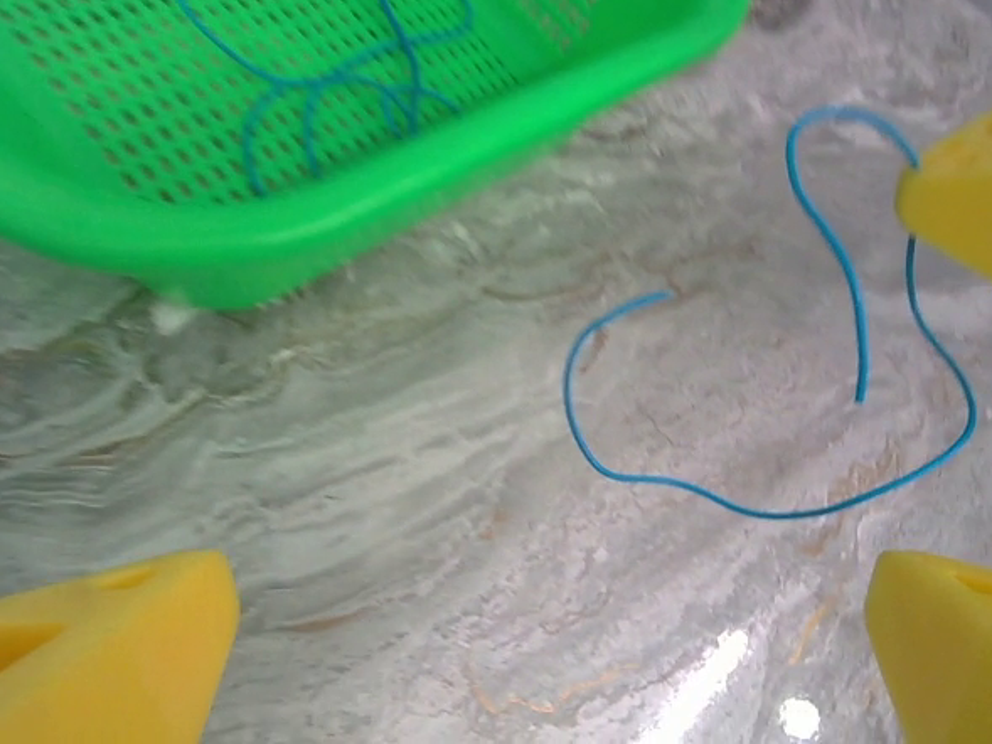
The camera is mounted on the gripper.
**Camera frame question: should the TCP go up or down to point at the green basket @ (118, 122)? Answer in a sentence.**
Judging by the wrist camera, the tool tip reaches alignment with the green basket by moving up.

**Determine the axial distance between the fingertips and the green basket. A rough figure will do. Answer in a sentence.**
Looking down the gripper's axis, the fingertips are behind the green basket by 7 inches.

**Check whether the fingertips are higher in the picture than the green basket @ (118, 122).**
No.

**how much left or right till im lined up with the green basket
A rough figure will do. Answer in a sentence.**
The horizontal offset in the image from the tool tip to the green basket is 6 inches to the left.

